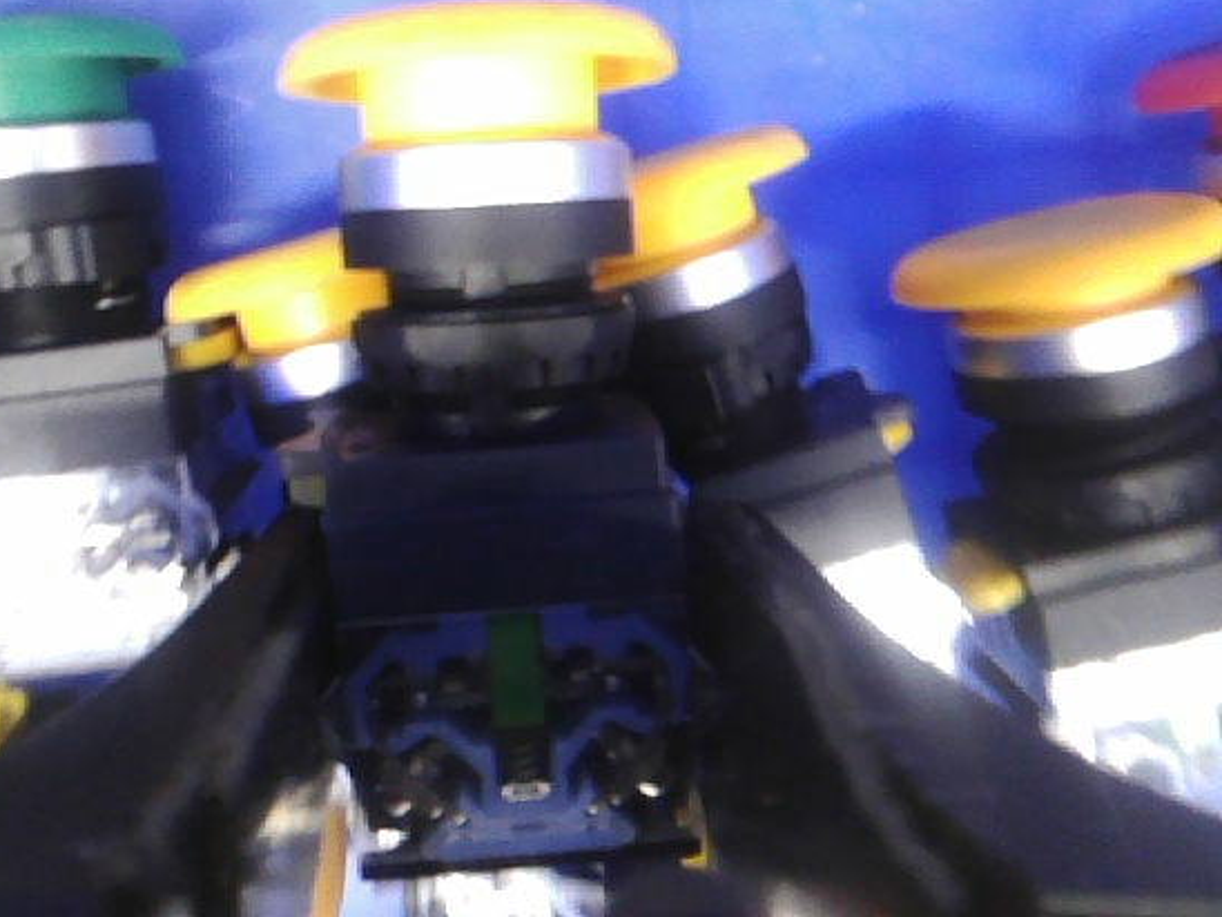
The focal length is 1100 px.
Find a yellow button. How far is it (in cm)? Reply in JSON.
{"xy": [491, 68], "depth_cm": 9.7}
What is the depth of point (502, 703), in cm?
10.3
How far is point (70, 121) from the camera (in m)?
0.122
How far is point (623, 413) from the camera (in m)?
0.104
